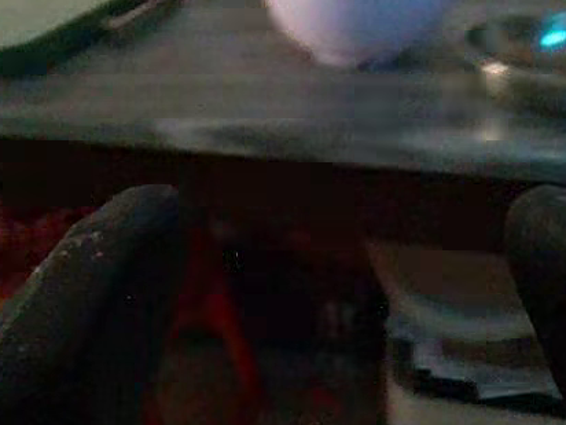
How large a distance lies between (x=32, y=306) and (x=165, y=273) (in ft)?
0.085

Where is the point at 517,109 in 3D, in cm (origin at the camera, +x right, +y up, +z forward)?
(13.5, 5.9, 31.2)

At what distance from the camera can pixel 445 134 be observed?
0.294m

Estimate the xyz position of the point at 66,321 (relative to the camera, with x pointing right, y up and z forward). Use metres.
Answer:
(-0.024, -0.012, 0.064)

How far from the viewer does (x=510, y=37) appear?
0.359 m

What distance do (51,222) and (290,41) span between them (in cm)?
38.1

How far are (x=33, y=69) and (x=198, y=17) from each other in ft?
0.529

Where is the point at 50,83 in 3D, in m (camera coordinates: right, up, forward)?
(-0.155, 0.087, 0.378)

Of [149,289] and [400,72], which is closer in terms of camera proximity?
[149,289]

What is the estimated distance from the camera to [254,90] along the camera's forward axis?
351 mm

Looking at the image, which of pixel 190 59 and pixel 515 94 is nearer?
pixel 515 94

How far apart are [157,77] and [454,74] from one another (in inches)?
7.74

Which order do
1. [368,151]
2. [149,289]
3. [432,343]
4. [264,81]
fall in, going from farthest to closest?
[432,343] > [264,81] > [368,151] > [149,289]

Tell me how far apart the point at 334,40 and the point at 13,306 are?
0.309 m

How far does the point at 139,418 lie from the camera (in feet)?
0.264

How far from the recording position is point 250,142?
306mm

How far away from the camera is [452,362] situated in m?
0.711

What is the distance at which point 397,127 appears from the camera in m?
0.302

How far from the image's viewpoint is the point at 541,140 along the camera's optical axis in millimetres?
283

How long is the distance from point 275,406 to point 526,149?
0.778 meters

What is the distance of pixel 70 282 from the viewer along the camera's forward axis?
0.068 metres

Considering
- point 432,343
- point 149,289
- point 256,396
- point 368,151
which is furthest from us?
point 256,396

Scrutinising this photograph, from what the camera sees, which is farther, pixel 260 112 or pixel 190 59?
pixel 190 59
